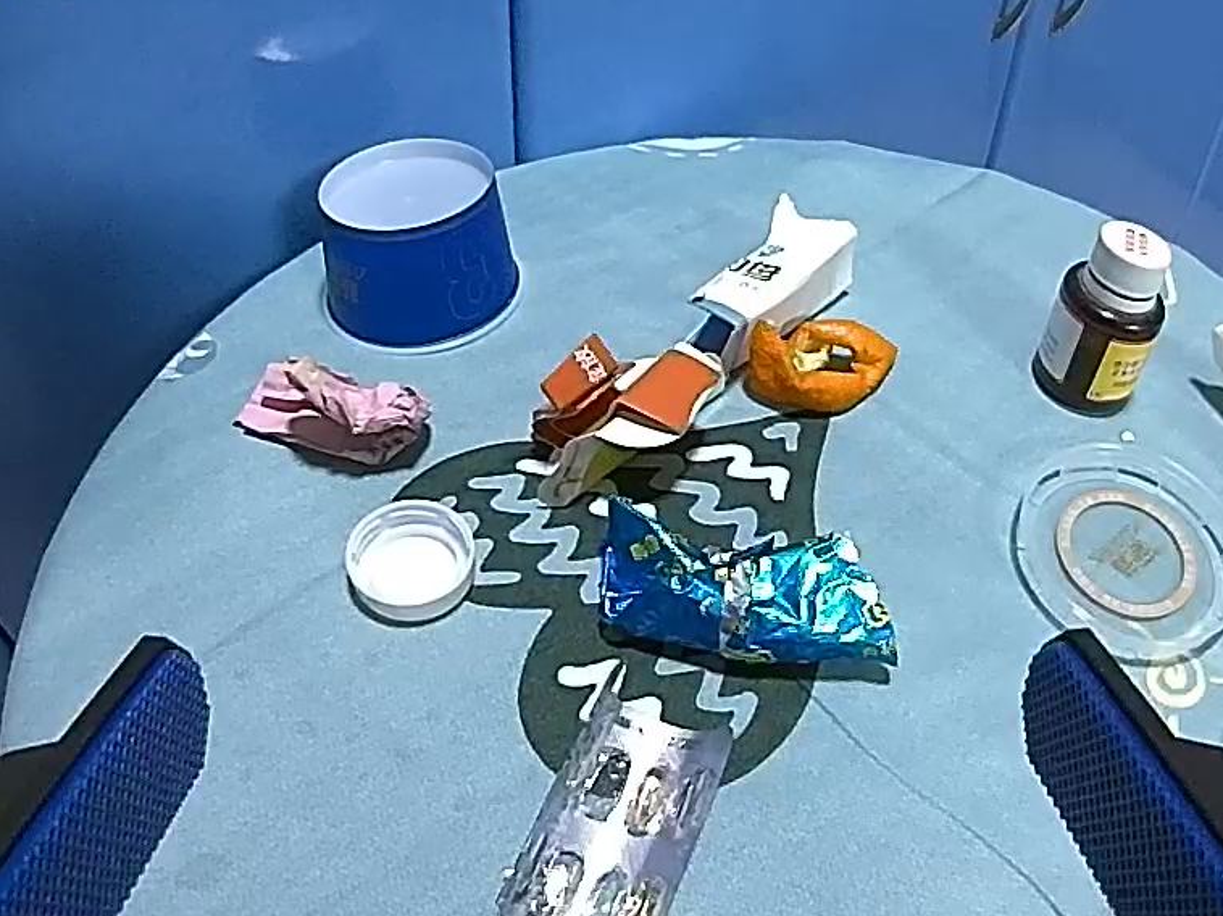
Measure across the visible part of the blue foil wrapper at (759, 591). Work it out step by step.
Real size ≈ 8.6 cm
Edge pixels: (600, 565), (886, 613)
Size in pixels = √((886 - 600)² + (613 - 565)²) = 290 px
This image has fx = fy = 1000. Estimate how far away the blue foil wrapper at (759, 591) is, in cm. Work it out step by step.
Distance = focal length × real size / size in pixels = 1000 × 8.6 / 290 = 29.7 cm
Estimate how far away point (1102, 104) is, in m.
0.722
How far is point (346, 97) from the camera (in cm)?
42.8
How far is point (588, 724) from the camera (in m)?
0.269
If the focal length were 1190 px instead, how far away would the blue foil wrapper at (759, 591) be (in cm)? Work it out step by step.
Distance = focal length × real size / size in pixels = 1190 × 8.6 / 290 = 35.3 cm
